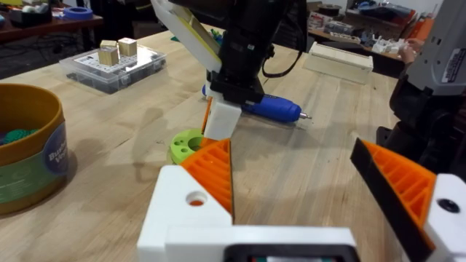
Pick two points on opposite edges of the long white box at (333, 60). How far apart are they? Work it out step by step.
True size ≈ 20.0 cm
Opposite edges: (308, 54), (370, 71)
Size in the image = √((370 - 308)² + (71 - 54)²) = 64 px
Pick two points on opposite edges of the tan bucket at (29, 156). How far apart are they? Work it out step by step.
True size ≈ 13.9 cm
Opposite edges: (34, 86), (34, 204)
Size in the image = 204 - 86 = 118 px
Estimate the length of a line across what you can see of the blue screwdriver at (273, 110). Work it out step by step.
True size ≈ 4.8 cm
Opposite edges: (271, 119), (278, 96)
Size in the image = √((278 - 271)² + (119 - 96)²) = 24 px
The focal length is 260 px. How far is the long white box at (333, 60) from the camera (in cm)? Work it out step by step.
Depth = focal length × true size / size in the image = 260 × 20.0 / 64 = 81.2 cm
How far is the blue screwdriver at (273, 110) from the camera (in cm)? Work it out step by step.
Depth = focal length × true size / size in the image = 260 × 4.8 / 24 = 52.0 cm
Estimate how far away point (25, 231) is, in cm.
28.0
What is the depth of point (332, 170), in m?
0.437
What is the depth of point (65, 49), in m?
2.522
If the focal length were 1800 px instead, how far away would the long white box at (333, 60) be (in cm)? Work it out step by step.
Depth = focal length × true size / size in the image = 1800 × 20.0 / 64 = 562.5 cm
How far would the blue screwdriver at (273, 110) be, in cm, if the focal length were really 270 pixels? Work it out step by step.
Depth = focal length × true size / size in the image = 270 × 4.8 / 24 = 54.0 cm
